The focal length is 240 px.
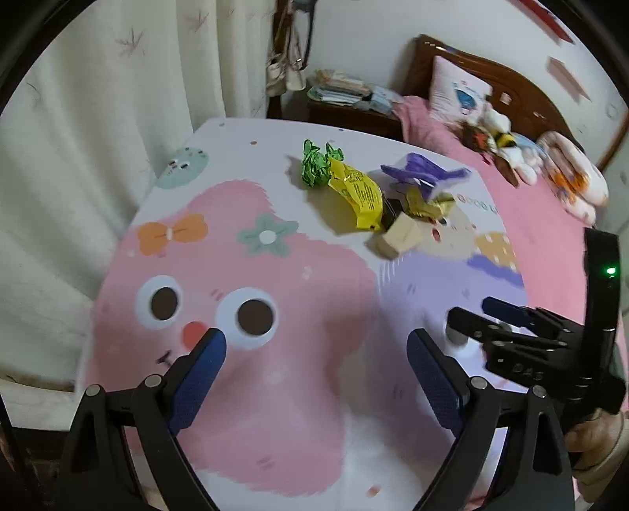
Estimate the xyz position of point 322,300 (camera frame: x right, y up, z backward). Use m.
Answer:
(0.010, -0.039, -0.265)

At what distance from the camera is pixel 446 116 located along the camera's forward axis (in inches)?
34.02

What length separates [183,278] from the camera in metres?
0.259

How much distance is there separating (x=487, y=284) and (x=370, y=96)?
3.379ft

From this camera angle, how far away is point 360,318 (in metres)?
0.259

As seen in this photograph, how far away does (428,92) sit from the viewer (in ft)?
3.113

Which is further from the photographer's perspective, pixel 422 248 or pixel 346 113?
pixel 346 113

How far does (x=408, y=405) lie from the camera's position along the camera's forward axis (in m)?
0.214

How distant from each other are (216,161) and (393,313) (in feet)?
1.195

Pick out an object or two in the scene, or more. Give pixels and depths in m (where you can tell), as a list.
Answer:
- bed [550, 220]
- pillow [458, 92]: 0.799 m

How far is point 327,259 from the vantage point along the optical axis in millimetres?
292

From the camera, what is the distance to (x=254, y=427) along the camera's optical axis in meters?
0.190

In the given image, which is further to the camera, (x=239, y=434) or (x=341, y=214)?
(x=341, y=214)

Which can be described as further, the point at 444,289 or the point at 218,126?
the point at 218,126

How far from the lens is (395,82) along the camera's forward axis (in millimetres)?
1040

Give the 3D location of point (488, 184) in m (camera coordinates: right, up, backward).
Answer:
(0.655, 0.303, -0.694)

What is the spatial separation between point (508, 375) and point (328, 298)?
199mm

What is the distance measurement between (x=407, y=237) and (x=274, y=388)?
0.234m
